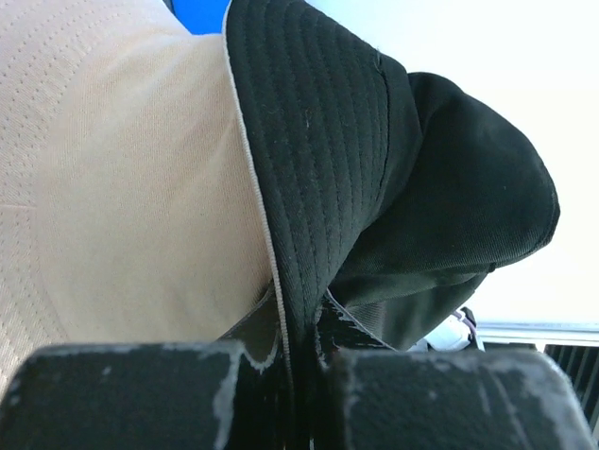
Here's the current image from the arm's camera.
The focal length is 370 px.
At what distance from the camera does the point at x=323, y=282 appear, in cm? Use a full sentence. -> Judging by eye, the point at x=323, y=282 is 10.7 centimetres from the camera.
Give me the range from the camera to the point at x=90, y=265. (Unit: cm) Use a full sentence. -> Relative to the camera, the point at x=90, y=265 sits at a depth of 14.3 centimetres.
Kindly provide the distance between the point at x=90, y=265 and the point at x=176, y=67. (Unit: cm) Use a full sentence. -> The estimated distance from the point at x=176, y=67 to the point at x=90, y=265 is 8.4 centimetres.
